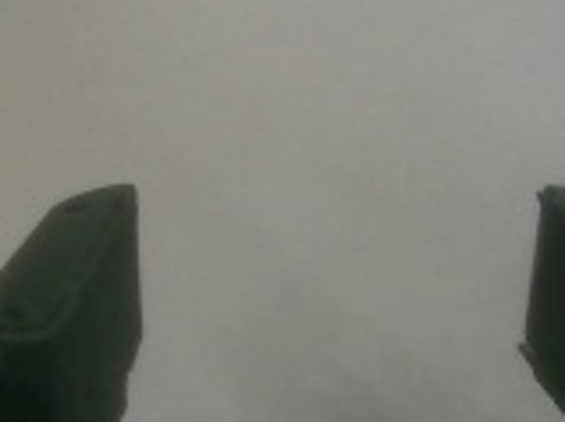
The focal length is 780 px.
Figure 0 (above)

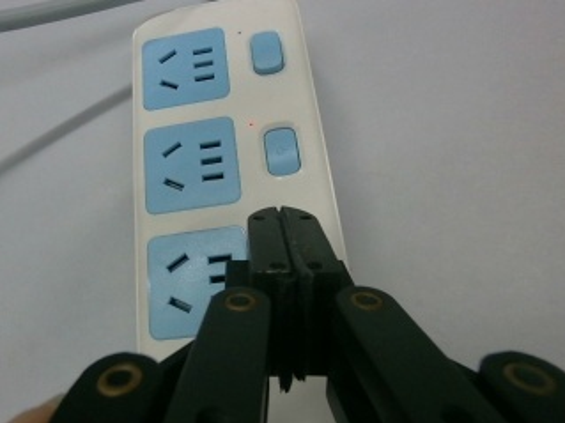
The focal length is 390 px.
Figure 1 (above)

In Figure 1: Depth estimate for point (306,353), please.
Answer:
About 7.8 centimetres.
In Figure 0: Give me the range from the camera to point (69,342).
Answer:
I'd say 6.9 centimetres.
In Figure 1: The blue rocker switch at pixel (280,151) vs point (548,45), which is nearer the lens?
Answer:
I'd say the blue rocker switch at pixel (280,151).
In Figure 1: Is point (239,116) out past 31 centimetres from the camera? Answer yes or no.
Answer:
no
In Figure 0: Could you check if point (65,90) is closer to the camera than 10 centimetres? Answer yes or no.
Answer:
no
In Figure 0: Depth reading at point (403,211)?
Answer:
It's 17.3 centimetres away.
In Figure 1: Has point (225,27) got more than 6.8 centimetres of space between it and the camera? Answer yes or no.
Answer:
yes
